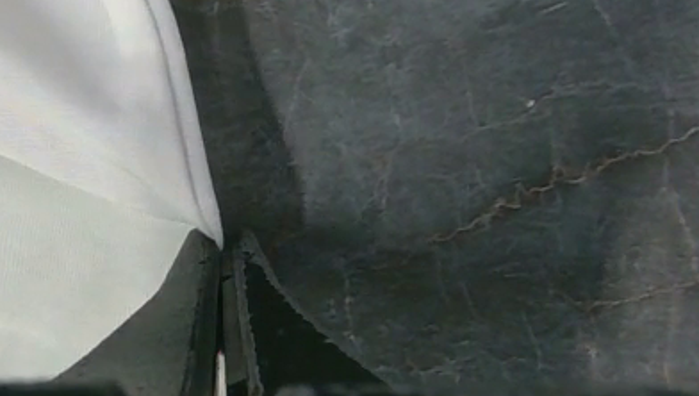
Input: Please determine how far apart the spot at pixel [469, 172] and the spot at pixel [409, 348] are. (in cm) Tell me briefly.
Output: Roughly 3.5 cm in a straight line.
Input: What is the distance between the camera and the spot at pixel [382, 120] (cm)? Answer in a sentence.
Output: Its depth is about 14.4 cm.
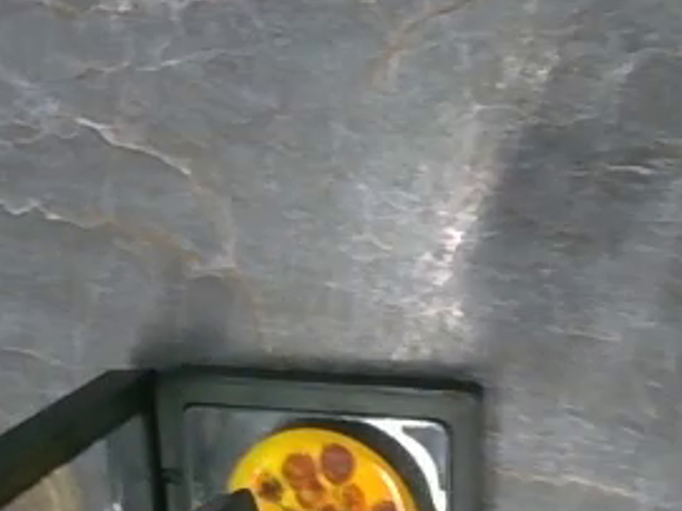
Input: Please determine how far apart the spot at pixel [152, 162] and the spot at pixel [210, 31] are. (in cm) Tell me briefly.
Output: Roughly 2.9 cm in a straight line.
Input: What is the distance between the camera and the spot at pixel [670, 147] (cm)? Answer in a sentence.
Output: Its depth is about 20.4 cm.
